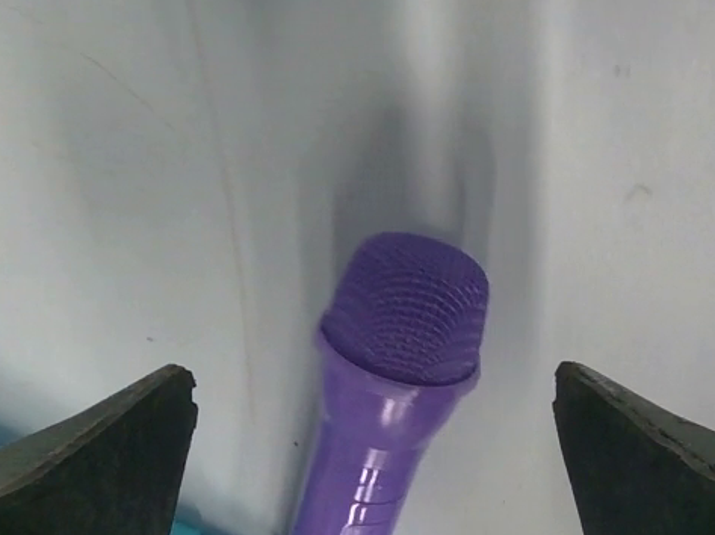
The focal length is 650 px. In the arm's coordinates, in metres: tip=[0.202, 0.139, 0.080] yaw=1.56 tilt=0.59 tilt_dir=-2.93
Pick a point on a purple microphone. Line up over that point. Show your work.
Purple microphone: at (399, 337)
Spot straight below the gripper: (386, 342)
Offset right in the image: about 0.003 m
Offset up in the image: about 0.001 m
Image right, in the arm's axes = (cos(yaw), sin(yaw)) = (cos(1.56), sin(1.56)) = (0.011, 1.000)
Image up, in the arm's axes = (-sin(yaw), cos(yaw)) = (-1.000, 0.011)
Move = offset right * image right + offset up * image up = 0.003 * (0.011, 1.000) + 0.001 * (-1.000, 0.011) = (-0.001, 0.003) m
New position = tip + move = (0.202, 0.139) + (-0.001, 0.003) = (0.201, 0.142) m
Length of the move = sqrt((-0.001)^2 + 0.003^2) = 0.003 m
Lined up before the move (within 0.02 m)? 0.003 < 0.02, so yes
